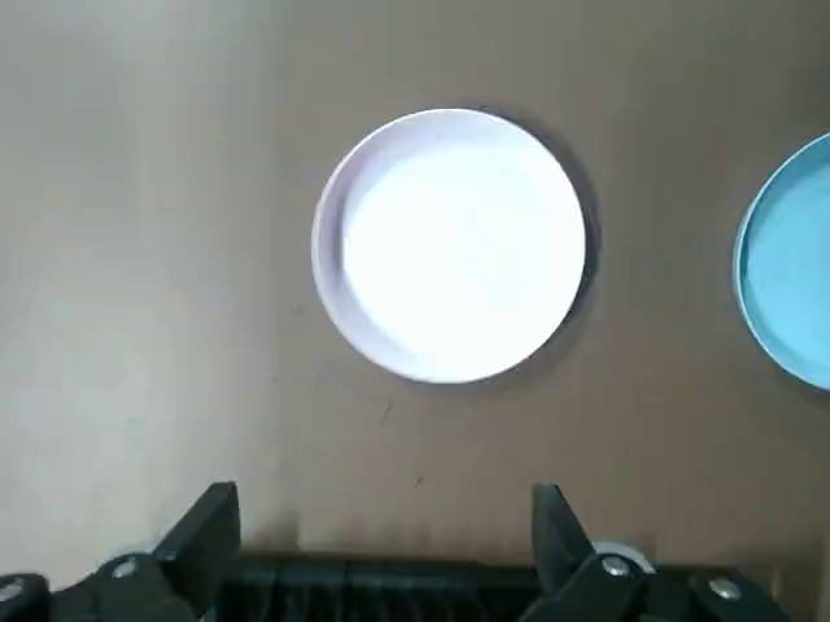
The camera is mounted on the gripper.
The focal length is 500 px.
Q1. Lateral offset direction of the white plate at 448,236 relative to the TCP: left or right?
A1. It's right for the white plate at 448,236.

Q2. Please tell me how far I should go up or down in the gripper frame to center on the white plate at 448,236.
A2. Go 0.085 m up.

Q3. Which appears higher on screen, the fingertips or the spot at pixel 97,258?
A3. In the picture, the spot at pixel 97,258 appears higher than the fingertips.

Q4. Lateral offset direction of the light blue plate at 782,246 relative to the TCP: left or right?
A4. It's right for the light blue plate at 782,246.

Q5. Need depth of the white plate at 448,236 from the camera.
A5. Roughly 0.357 m from the viewpoint.

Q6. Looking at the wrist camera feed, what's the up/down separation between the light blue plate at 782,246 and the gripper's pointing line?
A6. That's 0.078 m up, gripper frame.

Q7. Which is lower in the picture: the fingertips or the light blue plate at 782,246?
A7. In the picture, the fingertips appear lower than the light blue plate at 782,246.

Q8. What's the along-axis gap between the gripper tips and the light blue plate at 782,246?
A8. I'd say 0.207 m.

